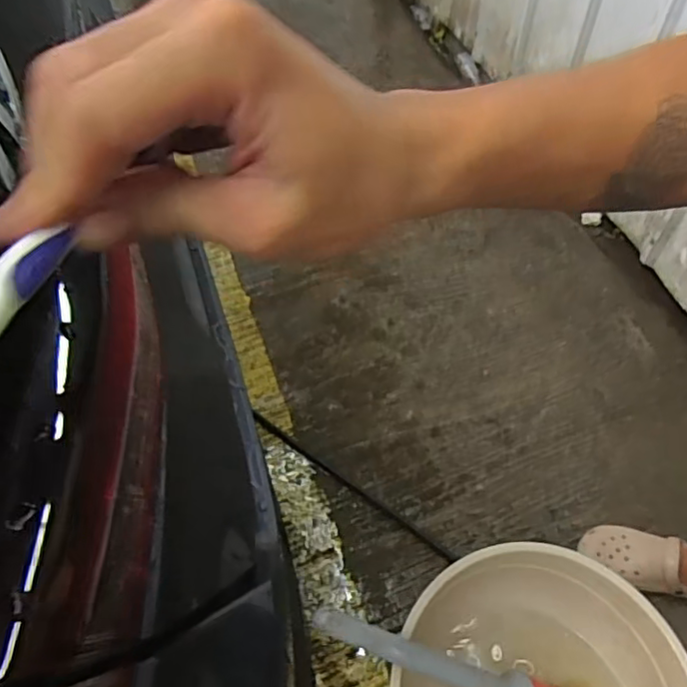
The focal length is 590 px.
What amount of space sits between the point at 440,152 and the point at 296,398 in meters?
1.076

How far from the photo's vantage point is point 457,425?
120.0 cm

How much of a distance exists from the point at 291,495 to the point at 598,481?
610 millimetres

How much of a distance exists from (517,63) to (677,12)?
2.011 feet

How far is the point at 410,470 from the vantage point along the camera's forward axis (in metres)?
1.142

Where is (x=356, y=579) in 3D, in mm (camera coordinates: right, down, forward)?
(26, 419, 1020)

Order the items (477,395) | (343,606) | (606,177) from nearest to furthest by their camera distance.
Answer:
(606,177) < (343,606) < (477,395)

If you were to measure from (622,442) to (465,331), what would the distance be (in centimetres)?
43.0

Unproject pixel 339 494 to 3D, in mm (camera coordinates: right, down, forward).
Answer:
(-6, 292, 1120)

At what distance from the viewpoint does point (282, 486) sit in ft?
3.676

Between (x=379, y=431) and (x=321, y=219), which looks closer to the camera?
(x=321, y=219)

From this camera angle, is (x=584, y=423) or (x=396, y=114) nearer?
(x=396, y=114)

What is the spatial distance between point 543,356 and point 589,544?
457 mm

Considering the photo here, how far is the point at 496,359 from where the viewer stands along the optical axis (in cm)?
129.6

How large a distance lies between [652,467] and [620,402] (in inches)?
6.47

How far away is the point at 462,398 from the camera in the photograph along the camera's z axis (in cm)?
123.3

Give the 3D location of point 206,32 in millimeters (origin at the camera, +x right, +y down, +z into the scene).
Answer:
(-35, -81, 164)

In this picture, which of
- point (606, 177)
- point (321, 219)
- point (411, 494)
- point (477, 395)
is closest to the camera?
point (321, 219)

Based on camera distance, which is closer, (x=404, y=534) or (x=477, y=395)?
(x=404, y=534)

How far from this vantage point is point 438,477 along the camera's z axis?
1133 mm

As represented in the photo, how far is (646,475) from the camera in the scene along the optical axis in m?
1.119

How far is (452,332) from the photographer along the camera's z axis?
1406 millimetres

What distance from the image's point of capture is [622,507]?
3.545 feet
